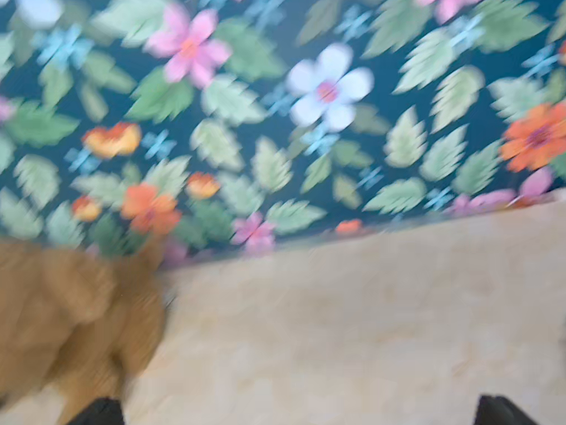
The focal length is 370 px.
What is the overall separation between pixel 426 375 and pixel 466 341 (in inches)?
2.08

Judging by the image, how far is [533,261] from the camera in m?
0.423

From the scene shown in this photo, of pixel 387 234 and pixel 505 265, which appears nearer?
pixel 505 265

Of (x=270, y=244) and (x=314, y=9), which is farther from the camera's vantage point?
(x=270, y=244)

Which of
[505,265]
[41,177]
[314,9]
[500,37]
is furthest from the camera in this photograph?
[41,177]

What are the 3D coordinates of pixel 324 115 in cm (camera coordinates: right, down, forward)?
(4.9, -10.5, 43.2)

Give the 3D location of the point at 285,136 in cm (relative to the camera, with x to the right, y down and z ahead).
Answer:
(0.3, -8.5, 44.6)

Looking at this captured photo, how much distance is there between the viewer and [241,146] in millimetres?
451

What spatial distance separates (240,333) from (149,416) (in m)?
0.115

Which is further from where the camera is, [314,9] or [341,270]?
[341,270]

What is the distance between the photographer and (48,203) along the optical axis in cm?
49.0

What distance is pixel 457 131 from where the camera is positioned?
454 millimetres

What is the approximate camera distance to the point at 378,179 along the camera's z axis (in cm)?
48.9

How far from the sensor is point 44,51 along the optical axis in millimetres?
377

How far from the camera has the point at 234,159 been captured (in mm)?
460

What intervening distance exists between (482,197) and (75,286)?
49.9 cm

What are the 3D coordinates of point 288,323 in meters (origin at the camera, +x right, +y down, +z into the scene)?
(0.007, 0.115, 0.420)

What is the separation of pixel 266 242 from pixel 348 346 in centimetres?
18.4

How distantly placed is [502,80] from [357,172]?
0.186 meters

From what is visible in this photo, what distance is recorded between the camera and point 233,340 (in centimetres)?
41.7

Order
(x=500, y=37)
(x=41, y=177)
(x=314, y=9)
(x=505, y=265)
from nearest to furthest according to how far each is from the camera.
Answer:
(x=314, y=9)
(x=500, y=37)
(x=505, y=265)
(x=41, y=177)

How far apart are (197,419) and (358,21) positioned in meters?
0.397

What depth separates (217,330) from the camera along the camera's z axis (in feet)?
1.413
